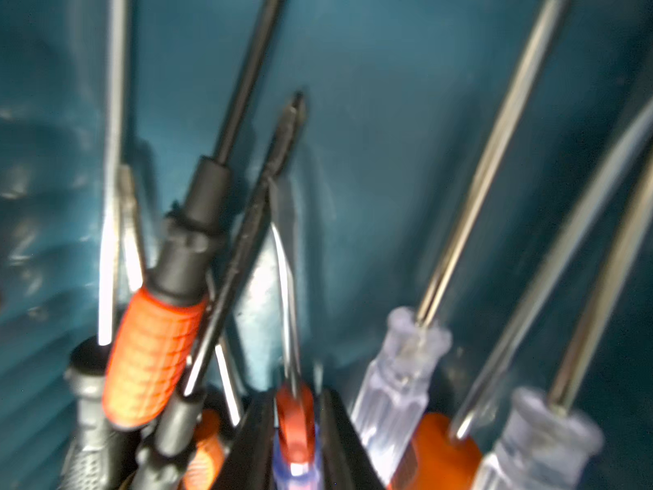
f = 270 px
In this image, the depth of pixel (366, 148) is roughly 8 centimetres.
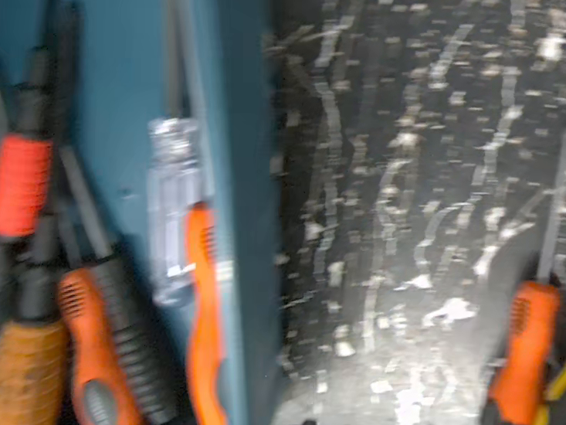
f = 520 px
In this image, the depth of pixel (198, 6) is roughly 14 centimetres.
